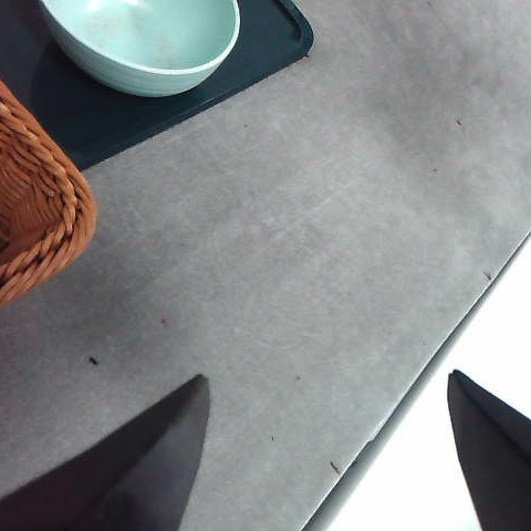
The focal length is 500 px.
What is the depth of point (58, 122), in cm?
30.9
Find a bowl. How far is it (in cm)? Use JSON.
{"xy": [146, 45], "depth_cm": 35.9}
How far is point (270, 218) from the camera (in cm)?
36.0
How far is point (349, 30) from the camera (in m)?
0.472
